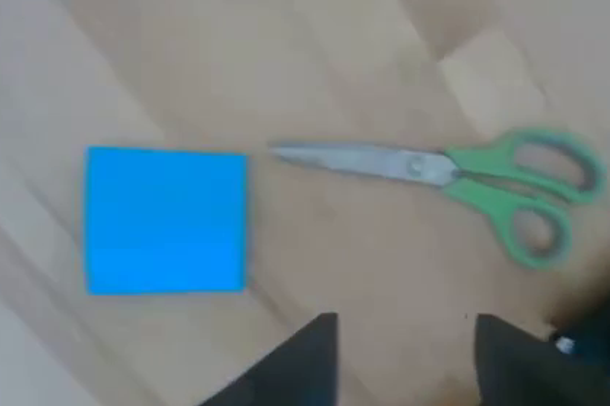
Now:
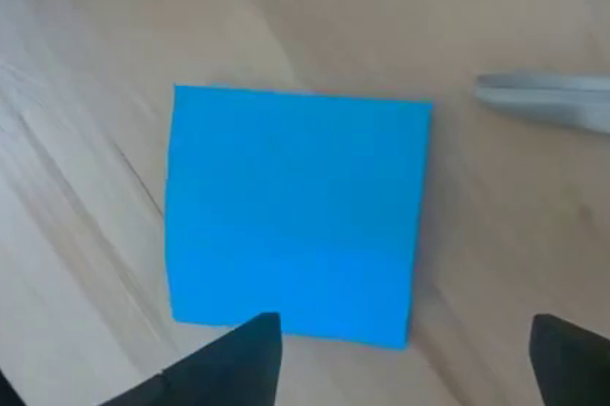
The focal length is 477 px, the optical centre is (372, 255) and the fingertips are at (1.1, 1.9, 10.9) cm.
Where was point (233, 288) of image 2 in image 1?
[135, 263]
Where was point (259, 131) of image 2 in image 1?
[150, 171]
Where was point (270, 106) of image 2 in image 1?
[154, 156]
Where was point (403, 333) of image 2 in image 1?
[240, 282]
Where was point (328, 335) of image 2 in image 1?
[196, 285]
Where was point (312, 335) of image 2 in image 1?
[185, 290]
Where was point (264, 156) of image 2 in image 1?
[154, 185]
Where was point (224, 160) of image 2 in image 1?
[130, 190]
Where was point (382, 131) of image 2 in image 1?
[221, 168]
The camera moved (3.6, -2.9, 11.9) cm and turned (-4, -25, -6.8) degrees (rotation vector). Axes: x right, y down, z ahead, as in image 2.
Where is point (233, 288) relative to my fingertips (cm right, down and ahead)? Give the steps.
Match in image 1: (135, 263)
Lens distortion: small
Corrected for the turn = (135, 263) rotated by (4, 25, 6.8) degrees = (362, 217)
Parallax in x = 362 - 233 = 129 px
Pixels from centre = 362 - 372 = -10 px
Depth = (focal length * move right - pixels from centre * move ahead) / parallax = (477 * 3.6 - (-10) * 11.9) / 129 = (1717.2 - (-119)) / 129 = 1836.2 / 129 = 14.2 cm
Right of the camera = (x - centre x) * depth / focal length = (233 - 372) * 14.2 / 477 = -4.1 cm
Down from the camera = (y - centre y) * depth / focal length = (288 - 255) * 14.2 / 477 = 1.0 cm
Offset = (right, down, depth) - fingertips = (-4.1, 1.0, 14.2) - (1.1, 1.9, 10.9) = (-5.2, -0.9, 3.3) cm
Between the fingers? no
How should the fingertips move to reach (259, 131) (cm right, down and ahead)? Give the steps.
Match in image 1: (150, 171)
Lens distortion: small
Corrected for the turn = (150, 171) rotated by (4, 25, 6.8) degrees = (383, 133)
Parallax in x = 383 - 259 = 124 px
Pixels from centre = 383 - 372 = 11 px
Depth = (focal length * move right - pixels from centre * move ahead) / parallax = (477 * 3.6 - 11 * 11.9) / 124 = (1717.2 - 130.9) / 124 = 1586.3 / 124 = 12.8 cm
Right of the camera = (x - centre x) * depth / focal length = (259 - 372) * 12.8 / 477 = -3.0 cm
Down from the camera = (y - centre y) * depth / focal length = (131 - 255) * 12.8 / 477 = -3.3 cm
Offset = (right, down, depth) - fingertips = (-3.0, -3.3, 12.8) - (1.1, 1.9, 10.9) = (-4.1, -5.2, 1.9) cm
Between the fingers? no
